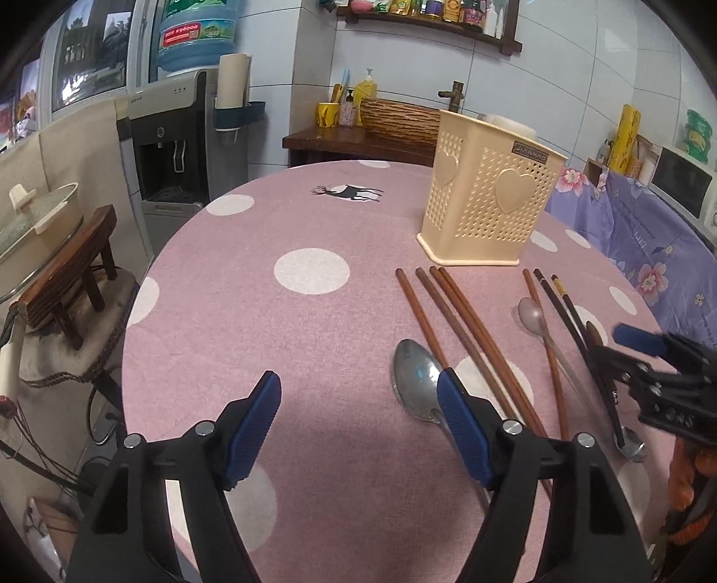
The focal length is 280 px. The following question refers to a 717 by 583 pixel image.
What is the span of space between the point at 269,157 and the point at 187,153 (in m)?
0.32

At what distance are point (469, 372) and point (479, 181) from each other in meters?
0.17

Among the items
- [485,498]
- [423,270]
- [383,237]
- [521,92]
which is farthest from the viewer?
[521,92]

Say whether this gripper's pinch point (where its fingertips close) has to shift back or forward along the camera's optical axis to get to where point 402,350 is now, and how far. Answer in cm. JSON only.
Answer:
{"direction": "forward", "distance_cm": 4.2}

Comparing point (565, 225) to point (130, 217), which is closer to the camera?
point (565, 225)

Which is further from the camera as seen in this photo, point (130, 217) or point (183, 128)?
point (130, 217)

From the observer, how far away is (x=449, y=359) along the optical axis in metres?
0.19

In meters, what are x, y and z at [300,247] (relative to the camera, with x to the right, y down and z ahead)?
(-0.061, -0.055, 0.276)

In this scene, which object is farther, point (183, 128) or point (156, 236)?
point (156, 236)

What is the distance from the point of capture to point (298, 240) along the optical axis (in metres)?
0.29

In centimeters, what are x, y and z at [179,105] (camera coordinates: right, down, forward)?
(-48.0, -52.0, 47.0)

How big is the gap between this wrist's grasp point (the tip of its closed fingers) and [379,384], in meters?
0.05

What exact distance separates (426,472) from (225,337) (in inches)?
6.44

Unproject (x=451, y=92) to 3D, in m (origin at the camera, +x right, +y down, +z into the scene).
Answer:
(0.362, -0.818, 0.805)

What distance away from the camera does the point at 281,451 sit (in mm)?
134

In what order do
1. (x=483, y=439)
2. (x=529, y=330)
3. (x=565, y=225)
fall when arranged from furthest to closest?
1. (x=565, y=225)
2. (x=529, y=330)
3. (x=483, y=439)

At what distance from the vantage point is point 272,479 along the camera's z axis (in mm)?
120

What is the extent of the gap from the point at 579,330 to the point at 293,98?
0.96 m

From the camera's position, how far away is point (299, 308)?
0.21 metres

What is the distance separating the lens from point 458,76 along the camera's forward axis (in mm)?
815

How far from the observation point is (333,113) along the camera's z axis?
89.4 cm

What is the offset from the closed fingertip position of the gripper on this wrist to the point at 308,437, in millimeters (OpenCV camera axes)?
(-29, 43, 12)

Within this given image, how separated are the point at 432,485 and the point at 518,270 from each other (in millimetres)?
274

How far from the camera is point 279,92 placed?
0.67 meters

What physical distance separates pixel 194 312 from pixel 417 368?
17.7 cm

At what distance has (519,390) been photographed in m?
0.17

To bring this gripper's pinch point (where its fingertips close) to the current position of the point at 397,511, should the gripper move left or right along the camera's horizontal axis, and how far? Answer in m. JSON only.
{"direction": "right", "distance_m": 0.021}
